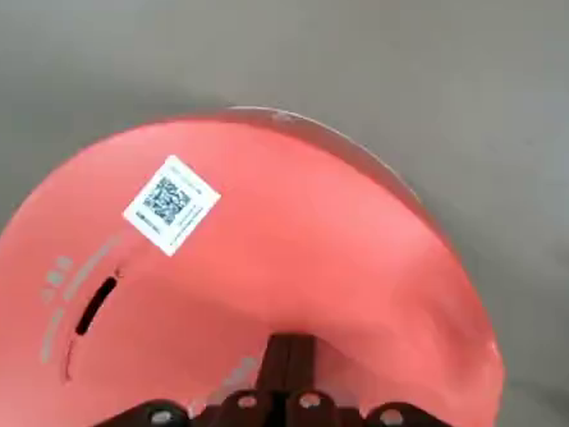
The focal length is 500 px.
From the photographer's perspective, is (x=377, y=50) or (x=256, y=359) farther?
(x=377, y=50)

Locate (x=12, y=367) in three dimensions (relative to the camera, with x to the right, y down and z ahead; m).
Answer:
(-0.092, 0.052, 0.176)

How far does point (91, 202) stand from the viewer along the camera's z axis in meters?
0.160

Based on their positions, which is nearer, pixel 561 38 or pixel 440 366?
pixel 440 366

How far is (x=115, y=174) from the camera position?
0.157 metres

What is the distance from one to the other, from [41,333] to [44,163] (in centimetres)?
21.2

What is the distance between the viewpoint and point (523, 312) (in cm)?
32.9

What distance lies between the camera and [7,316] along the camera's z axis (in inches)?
6.78

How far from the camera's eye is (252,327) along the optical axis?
162 millimetres

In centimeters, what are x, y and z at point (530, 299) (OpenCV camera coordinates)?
(16.7, 5.9, 32.7)

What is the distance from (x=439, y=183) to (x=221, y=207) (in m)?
0.207

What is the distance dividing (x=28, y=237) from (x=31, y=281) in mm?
15

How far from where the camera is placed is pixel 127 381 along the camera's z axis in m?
0.172

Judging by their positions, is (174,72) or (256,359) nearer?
(256,359)

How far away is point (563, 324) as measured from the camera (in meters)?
0.327

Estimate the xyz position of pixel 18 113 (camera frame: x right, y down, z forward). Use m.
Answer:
(-0.180, -0.069, 0.348)

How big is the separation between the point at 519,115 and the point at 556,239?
8.7 centimetres

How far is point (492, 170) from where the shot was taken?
316 mm

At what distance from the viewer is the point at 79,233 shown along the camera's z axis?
0.535 ft

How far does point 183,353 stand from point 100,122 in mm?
225
